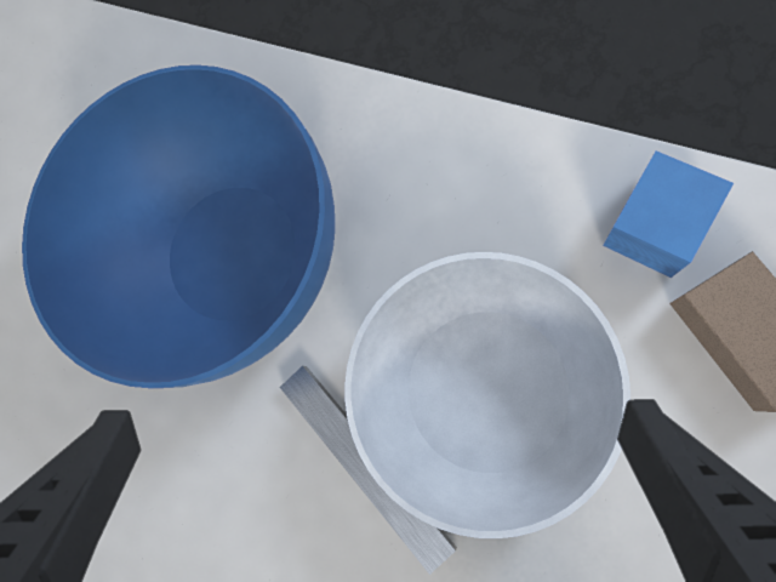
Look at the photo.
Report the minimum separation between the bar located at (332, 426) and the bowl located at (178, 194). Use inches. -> ~1.2 in
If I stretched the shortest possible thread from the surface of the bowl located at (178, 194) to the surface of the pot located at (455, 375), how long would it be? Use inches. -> ~1.5 in
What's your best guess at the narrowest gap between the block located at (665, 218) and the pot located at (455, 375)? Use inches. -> ~2.0 in
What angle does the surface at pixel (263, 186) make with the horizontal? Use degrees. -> ~36°
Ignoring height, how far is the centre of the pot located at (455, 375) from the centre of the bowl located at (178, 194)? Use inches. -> ~9.2 in
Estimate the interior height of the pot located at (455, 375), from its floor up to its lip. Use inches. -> ~2.9 in
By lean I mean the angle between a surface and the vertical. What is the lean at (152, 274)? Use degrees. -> ~52°
